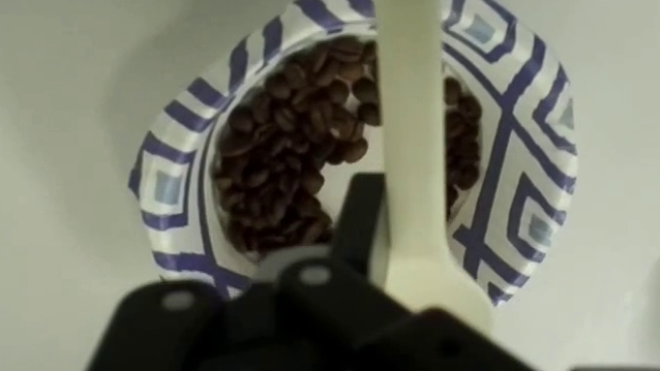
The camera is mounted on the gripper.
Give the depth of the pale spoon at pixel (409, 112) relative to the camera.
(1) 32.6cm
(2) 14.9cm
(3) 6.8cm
2
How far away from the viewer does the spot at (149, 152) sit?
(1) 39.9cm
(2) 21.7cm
2
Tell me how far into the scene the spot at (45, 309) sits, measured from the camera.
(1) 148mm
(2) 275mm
2
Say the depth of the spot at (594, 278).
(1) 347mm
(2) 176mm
1
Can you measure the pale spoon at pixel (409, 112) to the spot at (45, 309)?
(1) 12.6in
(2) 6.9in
2
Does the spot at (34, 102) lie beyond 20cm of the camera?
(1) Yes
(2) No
1
